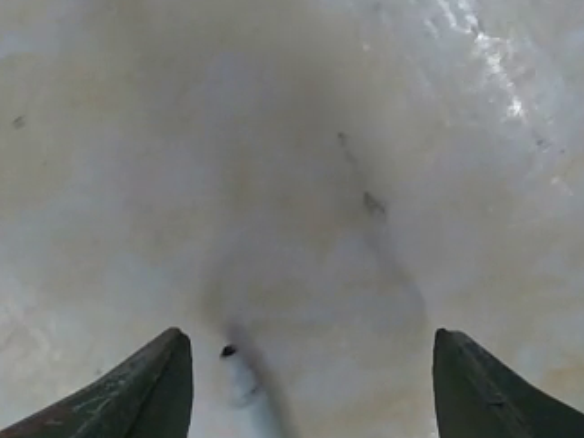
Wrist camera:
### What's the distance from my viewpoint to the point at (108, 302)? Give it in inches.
About 6.2 inches.

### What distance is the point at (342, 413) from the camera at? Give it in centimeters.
About 16.7 centimeters.

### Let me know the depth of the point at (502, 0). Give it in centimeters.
About 14.0 centimeters.

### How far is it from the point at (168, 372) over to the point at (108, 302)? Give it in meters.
About 0.037 meters.

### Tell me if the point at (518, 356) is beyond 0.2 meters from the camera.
No.

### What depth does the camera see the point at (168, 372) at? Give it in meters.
About 0.127 meters.

